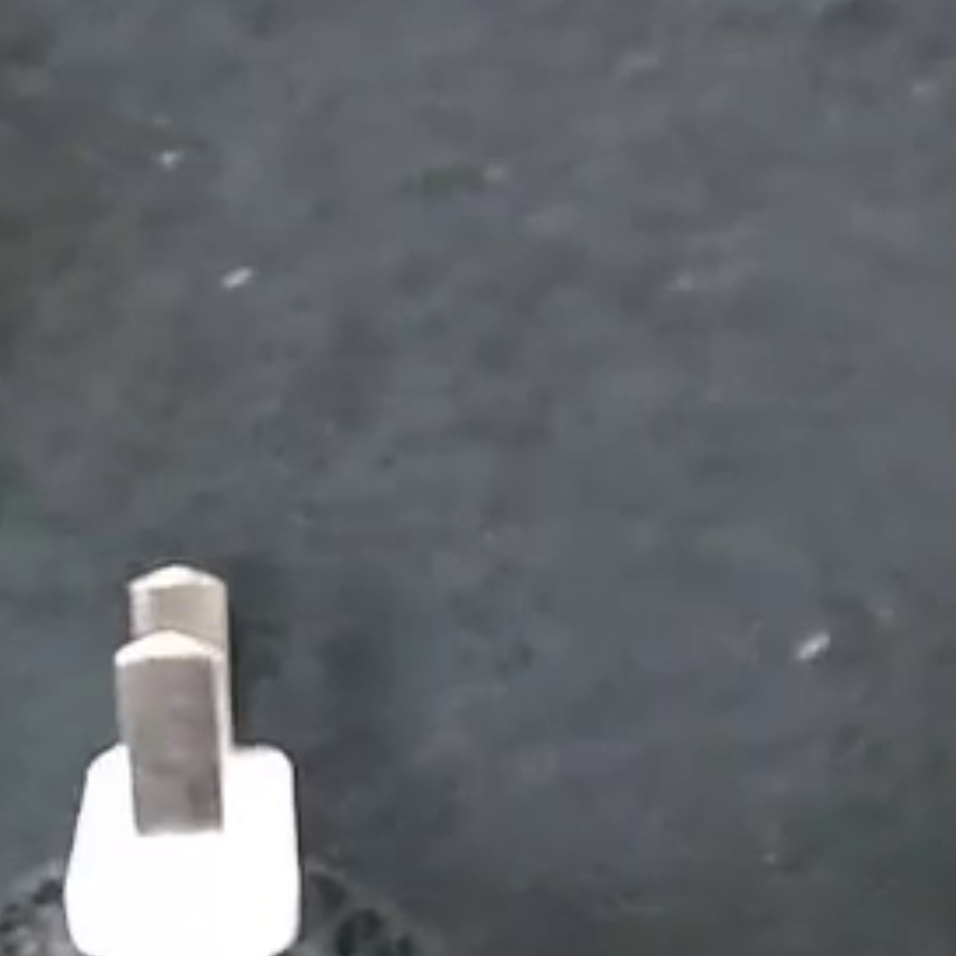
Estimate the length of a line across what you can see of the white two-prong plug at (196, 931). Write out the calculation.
Physical span ≈ 1.6 cm
Edges: (71, 931), (295, 931)
Span in the image = 295 − 71 = 224 px
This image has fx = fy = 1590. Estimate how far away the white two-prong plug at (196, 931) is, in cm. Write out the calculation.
Distance = focal length × physical span ÷ span in the image = 1590 × 1.6 ÷ 224 = 11.4 cm
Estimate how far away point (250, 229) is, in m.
0.106
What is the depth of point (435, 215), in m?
0.105
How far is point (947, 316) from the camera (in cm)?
10.6
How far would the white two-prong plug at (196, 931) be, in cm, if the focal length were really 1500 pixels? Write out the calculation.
Distance = focal length × physical span ÷ span in the image = 1500 × 1.6 ÷ 224 = 10.7 cm
